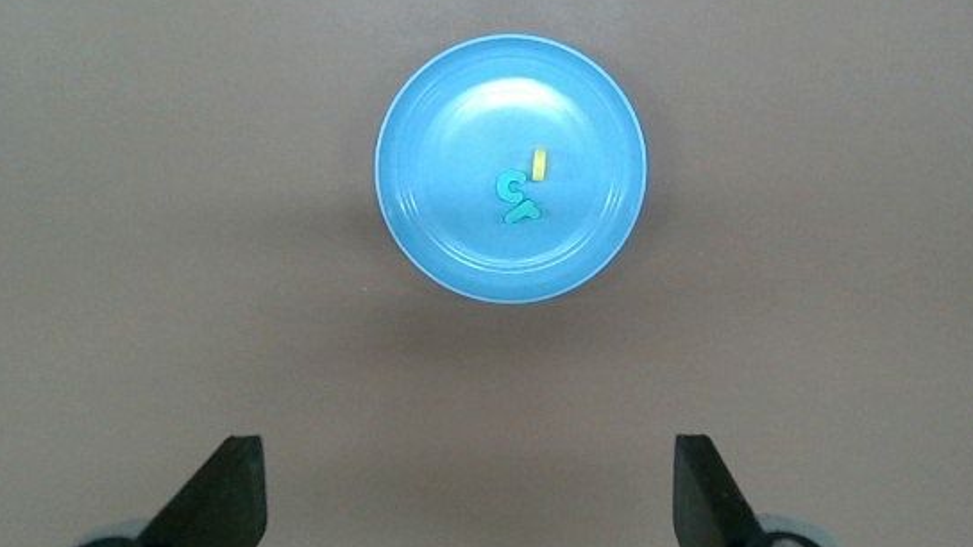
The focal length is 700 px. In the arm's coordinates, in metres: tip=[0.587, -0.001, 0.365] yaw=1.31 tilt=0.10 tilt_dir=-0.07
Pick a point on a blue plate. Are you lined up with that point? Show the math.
Blue plate: at (512, 163)
Spot straight below the gripper: (492, 183)
Gap right in the image ≈ 0.016 m
Gap up in the image ≈ 0.016 m
Image right, in the arm's axes = (cos(yaw), sin(yaw)) = (cos(1.31), sin(1.31)) = (0.258, 0.966)
Image up, in the arm's axes = (-sin(yaw), cos(yaw)) = (-0.966, 0.258)
Move = gap right × image right + gap up × image up = 0.016 × (0.258, 0.966) + 0.016 × (-0.966, 0.258) = (-0.011, 0.020) m
Target = tip + move = (0.587, -0.001) + (-0.011, 0.020) = (0.576, 0.019) m
Length of the move = √((-0.011)² + 0.020²) = 0.023 m
Lined up (within 0.02 m)? 0.023 ≥ 0.02, so no
